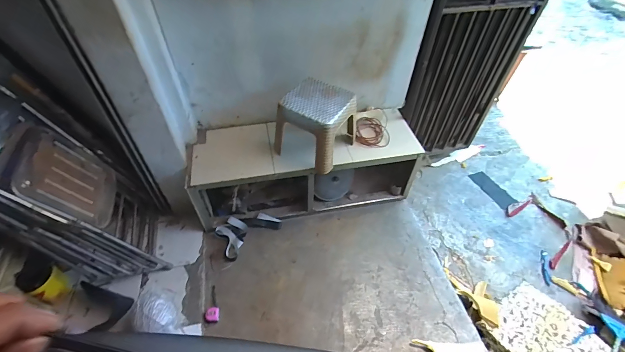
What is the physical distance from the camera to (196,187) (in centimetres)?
139.5

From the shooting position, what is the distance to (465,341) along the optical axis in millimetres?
1276

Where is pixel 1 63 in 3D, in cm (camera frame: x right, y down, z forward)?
(-114.0, -41.1, 108.9)

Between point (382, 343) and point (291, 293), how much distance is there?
1.493 ft

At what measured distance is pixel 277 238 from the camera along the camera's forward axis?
1.592 metres

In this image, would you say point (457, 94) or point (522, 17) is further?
point (457, 94)

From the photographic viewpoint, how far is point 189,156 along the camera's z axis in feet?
4.831

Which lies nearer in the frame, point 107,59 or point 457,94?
point 107,59

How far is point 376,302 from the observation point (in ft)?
4.624

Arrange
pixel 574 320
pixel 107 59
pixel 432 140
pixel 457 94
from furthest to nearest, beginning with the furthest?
1. pixel 432 140
2. pixel 457 94
3. pixel 574 320
4. pixel 107 59

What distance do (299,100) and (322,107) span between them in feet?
0.363

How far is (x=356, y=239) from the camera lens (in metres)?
1.611

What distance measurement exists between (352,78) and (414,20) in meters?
0.383

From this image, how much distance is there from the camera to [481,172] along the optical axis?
2.143 m

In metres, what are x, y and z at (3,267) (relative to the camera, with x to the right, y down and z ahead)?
(-1.138, 0.335, 1.092)

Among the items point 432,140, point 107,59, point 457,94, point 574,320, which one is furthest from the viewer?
point 432,140

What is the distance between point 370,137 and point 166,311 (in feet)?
4.044

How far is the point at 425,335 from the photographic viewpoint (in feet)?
4.296

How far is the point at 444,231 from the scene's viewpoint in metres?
1.805

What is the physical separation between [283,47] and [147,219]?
113.8 centimetres

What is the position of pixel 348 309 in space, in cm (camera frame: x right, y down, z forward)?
(16.5, 61.9, 137.5)

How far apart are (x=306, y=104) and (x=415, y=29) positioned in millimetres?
642

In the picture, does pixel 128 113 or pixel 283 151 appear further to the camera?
pixel 283 151
